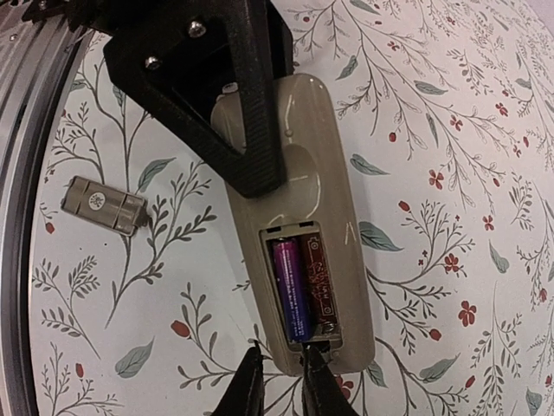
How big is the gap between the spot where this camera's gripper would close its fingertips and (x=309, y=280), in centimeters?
3.3

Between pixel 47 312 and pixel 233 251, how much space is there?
122 mm

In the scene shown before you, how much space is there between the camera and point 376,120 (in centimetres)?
19.1

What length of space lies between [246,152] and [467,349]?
0.18 meters

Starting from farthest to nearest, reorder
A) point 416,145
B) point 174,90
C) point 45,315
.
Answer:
1. point 416,145
2. point 45,315
3. point 174,90

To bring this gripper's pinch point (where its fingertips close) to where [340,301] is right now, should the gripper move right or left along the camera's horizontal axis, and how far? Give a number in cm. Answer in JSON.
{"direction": "right", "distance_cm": 2.3}

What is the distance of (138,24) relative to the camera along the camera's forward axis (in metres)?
0.09

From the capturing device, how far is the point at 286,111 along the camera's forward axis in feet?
0.33

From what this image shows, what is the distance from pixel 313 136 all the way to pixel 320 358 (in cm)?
7.3

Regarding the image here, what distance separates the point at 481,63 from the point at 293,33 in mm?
205

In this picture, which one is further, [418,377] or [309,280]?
[418,377]

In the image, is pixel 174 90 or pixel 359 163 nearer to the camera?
pixel 174 90

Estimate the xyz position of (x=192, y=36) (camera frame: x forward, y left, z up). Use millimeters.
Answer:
(88, 30, 59)

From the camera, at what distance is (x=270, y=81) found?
95 millimetres

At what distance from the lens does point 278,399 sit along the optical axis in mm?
132

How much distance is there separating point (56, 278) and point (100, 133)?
0.319ft

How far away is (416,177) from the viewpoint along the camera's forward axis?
7.13 inches

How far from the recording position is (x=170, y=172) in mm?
164

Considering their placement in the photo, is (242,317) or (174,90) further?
(242,317)

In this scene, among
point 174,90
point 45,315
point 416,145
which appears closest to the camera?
point 174,90

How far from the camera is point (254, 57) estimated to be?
0.09 m

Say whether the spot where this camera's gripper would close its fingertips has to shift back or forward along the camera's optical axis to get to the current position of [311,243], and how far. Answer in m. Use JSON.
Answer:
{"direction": "forward", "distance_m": 0.019}

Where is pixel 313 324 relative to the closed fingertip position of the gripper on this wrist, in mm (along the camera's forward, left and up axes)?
(24, -14, 2)

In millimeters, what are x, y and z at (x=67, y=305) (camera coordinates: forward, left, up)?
(134, 121, -57)

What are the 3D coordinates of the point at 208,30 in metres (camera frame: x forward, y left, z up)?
(0.089, 0.025, 0.061)

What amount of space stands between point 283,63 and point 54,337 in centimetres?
19.3

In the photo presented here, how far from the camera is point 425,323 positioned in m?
0.15
